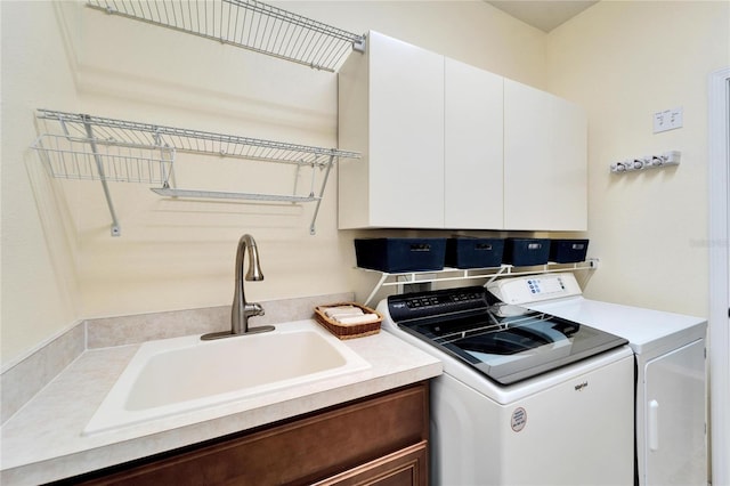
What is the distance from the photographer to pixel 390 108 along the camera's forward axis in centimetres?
128

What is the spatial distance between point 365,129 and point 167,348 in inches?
45.5

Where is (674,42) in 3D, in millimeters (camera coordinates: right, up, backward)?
(1750, 1131, -1683)

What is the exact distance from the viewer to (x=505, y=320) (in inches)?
57.7

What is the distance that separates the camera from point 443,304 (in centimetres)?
154

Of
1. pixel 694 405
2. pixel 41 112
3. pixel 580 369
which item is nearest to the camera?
pixel 41 112

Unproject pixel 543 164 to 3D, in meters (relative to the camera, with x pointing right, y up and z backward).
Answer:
(1.05, 0.46, -1.75)

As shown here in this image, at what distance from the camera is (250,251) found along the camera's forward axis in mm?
1104

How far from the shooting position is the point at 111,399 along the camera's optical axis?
766mm

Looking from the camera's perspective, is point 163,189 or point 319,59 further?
point 319,59

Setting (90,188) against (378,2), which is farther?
(378,2)

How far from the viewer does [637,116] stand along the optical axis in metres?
1.84

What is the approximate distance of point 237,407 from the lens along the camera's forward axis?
73 centimetres

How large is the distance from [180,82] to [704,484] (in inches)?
121

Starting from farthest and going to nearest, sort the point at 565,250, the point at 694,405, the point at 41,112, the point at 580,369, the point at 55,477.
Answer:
1. the point at 565,250
2. the point at 694,405
3. the point at 580,369
4. the point at 41,112
5. the point at 55,477

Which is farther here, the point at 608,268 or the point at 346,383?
the point at 608,268

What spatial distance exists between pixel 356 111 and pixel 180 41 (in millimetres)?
772

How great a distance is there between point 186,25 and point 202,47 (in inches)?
3.7

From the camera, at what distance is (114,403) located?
75cm

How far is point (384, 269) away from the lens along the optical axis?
4.40 ft

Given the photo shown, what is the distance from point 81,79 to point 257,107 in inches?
24.1

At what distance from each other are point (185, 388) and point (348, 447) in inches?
26.0

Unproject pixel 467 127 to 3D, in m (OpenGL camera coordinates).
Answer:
(0.51, 0.57, -1.47)
